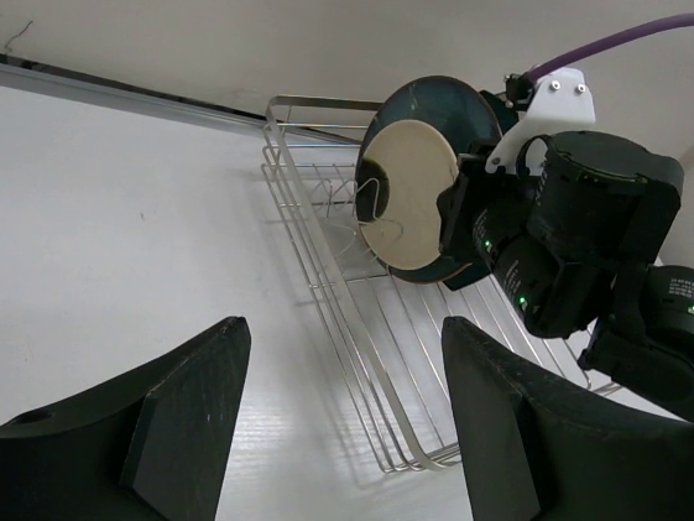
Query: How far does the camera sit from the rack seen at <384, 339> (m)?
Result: roughly 0.525 m
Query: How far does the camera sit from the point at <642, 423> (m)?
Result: roughly 0.062 m
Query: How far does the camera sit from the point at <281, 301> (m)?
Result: roughly 0.502 m
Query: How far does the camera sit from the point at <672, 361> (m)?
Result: roughly 0.247 m
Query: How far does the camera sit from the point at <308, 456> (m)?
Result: roughly 0.420 m
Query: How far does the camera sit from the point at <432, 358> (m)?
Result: roughly 0.536 m
